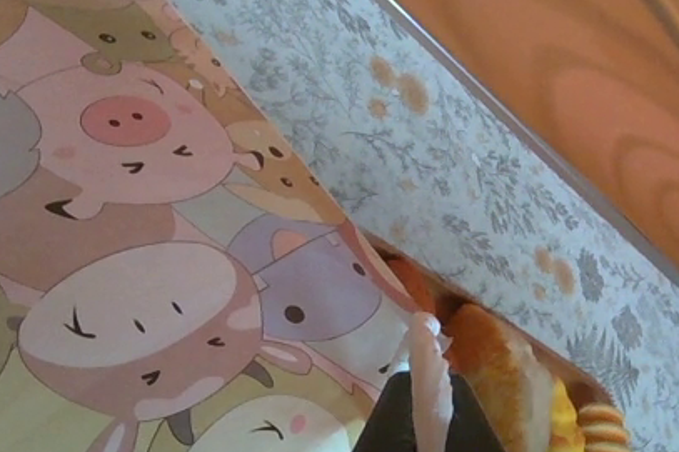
Distance from the fingertips to the paper bag at (95,281): 12.2 cm.
